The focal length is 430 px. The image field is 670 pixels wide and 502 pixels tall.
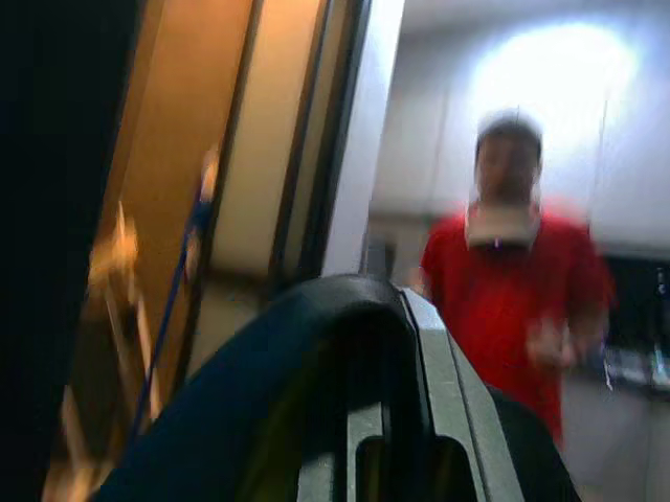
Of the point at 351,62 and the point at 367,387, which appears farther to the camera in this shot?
the point at 351,62

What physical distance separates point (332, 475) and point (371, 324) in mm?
26

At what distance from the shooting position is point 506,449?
2.55 inches

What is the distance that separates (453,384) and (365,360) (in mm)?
16

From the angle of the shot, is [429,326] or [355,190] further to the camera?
[355,190]

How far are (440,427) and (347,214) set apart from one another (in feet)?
3.492

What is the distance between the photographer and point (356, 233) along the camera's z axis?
1.168m

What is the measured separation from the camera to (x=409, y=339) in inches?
3.06

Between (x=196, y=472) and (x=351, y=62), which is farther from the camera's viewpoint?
(x=351, y=62)

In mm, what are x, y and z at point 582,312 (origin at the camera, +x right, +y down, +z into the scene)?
(603, 155, 1018)

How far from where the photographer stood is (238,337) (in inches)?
2.87

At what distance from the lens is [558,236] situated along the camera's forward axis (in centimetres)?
103.3

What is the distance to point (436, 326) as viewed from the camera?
83mm

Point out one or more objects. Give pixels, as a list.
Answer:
- red shirt (513, 283)

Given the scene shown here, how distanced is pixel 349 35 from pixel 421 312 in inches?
45.59

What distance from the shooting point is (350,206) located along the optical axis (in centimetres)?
113.0

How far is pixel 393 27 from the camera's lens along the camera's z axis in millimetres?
1221

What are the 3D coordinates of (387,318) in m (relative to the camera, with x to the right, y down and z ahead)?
(0.010, 0.013, 0.077)
